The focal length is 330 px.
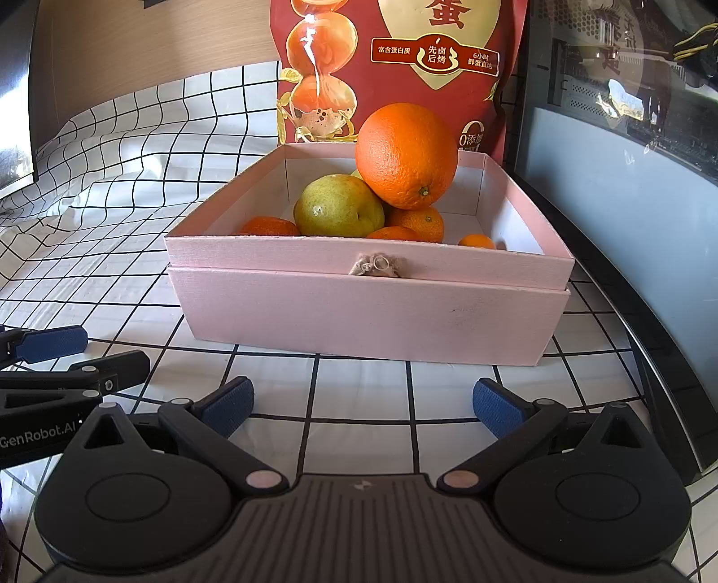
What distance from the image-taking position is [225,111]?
37.2 centimetres

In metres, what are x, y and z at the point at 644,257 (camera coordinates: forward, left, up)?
(0.144, -0.166, 0.027)

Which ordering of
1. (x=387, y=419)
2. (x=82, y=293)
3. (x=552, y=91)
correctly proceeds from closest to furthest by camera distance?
(x=387, y=419) < (x=82, y=293) < (x=552, y=91)

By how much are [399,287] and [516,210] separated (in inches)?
4.74

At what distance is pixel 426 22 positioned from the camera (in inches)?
8.49

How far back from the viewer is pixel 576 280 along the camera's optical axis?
9.12 inches

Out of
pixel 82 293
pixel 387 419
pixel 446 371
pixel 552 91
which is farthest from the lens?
pixel 552 91

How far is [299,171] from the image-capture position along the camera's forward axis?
0.300m

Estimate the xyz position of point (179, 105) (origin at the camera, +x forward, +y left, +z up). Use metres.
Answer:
(0.360, 0.261, 0.280)

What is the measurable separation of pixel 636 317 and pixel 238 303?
0.222 meters

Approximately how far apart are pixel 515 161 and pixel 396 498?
14.55 inches

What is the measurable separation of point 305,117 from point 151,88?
281 millimetres

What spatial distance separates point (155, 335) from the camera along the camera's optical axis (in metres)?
0.182

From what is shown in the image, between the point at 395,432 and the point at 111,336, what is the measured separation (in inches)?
7.66

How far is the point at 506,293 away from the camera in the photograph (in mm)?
138

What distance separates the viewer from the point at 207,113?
0.372 meters

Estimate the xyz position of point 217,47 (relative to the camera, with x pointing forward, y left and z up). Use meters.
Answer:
(0.316, 0.195, 0.340)

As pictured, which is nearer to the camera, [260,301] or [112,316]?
[260,301]

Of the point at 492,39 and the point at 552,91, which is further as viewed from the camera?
the point at 552,91

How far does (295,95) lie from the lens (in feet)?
0.981

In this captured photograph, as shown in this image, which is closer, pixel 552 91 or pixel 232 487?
pixel 232 487

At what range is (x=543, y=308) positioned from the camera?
0.140m

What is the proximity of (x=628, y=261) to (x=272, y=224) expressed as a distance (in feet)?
0.747
